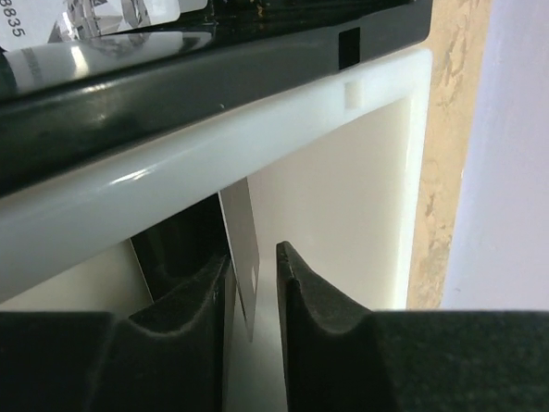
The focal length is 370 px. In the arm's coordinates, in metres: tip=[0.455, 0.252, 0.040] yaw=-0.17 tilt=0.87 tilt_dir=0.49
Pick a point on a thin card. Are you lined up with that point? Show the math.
Thin card: pixel (27, 14)
Where the gripper would land if it went straight down: (243, 241)
Offset right in the image: about -0.061 m
Offset up in the image: about 0.084 m
Image right, in the arm's axes = (cos(yaw), sin(yaw)) = (cos(-0.17), sin(-0.17)) = (0.986, -0.169)
Image up, in the arm's axes = (-sin(yaw), cos(yaw)) = (0.169, 0.986)
Move = offset right * image right + offset up * image up = -0.061 * (0.986, -0.169) + 0.084 * (0.169, 0.986) = (-0.046, 0.093) m
Target = tip + move = (0.455, 0.252) + (-0.046, 0.093) = (0.409, 0.345) m
Distance to move = sqrt((-0.046)^2 + 0.093^2) = 0.104 m
Lined up (within 0.02 m)? 0.104 >= 0.02, so no
